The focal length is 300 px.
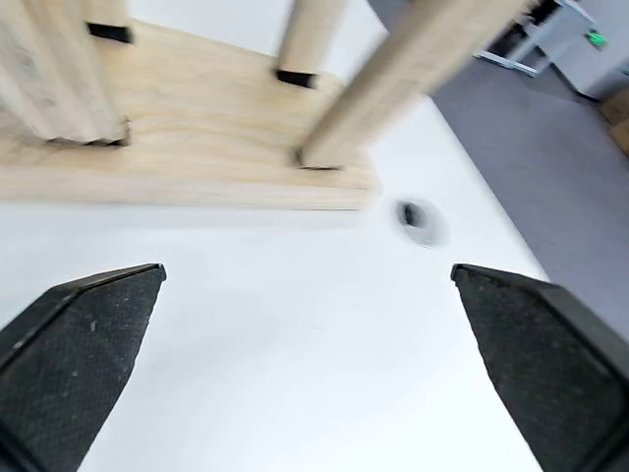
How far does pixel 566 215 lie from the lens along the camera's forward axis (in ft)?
5.633

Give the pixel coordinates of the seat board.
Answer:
(188,147)

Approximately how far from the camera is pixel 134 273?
8.3cm

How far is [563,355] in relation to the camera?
5.7 centimetres

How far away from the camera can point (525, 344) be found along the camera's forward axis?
67mm

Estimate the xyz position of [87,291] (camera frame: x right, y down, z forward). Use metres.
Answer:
(-0.049, 0.008, 0.066)

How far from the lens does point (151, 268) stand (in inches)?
3.63

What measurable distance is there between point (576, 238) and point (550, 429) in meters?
2.118

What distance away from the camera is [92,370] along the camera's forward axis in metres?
0.070

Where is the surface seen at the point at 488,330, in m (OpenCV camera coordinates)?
(0.048, 0.020, 0.081)

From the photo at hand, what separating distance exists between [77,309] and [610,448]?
100mm

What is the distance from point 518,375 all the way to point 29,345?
10.3 centimetres

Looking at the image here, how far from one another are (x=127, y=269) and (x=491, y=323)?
0.347 feet

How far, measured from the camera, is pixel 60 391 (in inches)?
2.47

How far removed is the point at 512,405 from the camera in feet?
0.226
